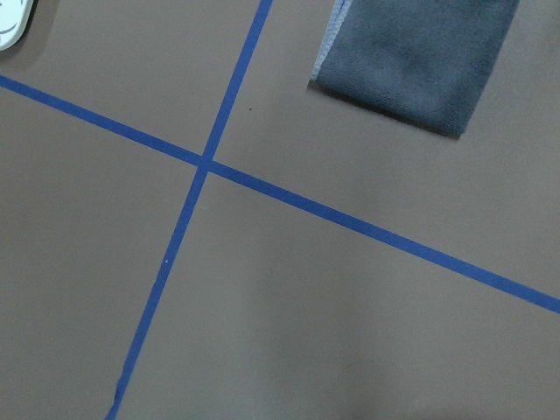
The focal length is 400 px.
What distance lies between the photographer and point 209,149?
1.134 feet

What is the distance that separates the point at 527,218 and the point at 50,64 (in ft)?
1.396

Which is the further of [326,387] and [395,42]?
[326,387]

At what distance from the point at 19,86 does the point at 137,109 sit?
0.123m

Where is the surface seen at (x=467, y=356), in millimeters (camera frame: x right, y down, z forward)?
(145, 115, 315)

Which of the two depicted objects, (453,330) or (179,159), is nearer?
(453,330)

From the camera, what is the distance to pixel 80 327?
0.374m

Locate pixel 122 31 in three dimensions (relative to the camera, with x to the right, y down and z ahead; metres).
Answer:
(-0.139, -0.156, 0.356)

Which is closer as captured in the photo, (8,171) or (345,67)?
(345,67)

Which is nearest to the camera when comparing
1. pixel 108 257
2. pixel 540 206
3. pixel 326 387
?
pixel 540 206

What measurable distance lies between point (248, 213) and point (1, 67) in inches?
10.86

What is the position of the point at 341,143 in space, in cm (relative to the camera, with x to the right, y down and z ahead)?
(4.9, -5.3, 32.6)

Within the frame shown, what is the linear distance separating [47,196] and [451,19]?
0.373m

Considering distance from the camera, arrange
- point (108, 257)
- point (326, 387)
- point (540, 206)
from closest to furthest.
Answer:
point (540, 206)
point (326, 387)
point (108, 257)

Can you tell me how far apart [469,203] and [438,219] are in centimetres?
2.5

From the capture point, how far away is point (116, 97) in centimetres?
35.9

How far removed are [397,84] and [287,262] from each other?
0.540 ft

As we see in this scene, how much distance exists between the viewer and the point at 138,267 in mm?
362

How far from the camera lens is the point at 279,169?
335 millimetres

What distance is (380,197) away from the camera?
0.322 m

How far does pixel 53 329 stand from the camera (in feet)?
1.245

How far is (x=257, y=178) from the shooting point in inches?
13.35

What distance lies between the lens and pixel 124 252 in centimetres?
36.3
